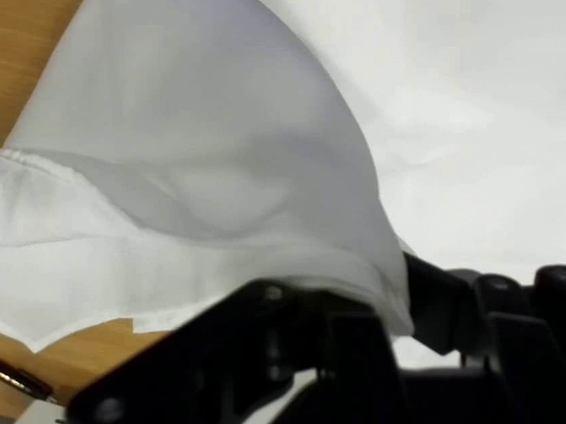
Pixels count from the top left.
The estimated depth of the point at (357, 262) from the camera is 0.14 m.
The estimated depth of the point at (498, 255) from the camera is 0.43 m.
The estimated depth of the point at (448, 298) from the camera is 0.12 m.
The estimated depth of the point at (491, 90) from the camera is 0.38 m.
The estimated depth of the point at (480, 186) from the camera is 0.41 m.
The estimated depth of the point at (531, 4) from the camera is 0.36 m.
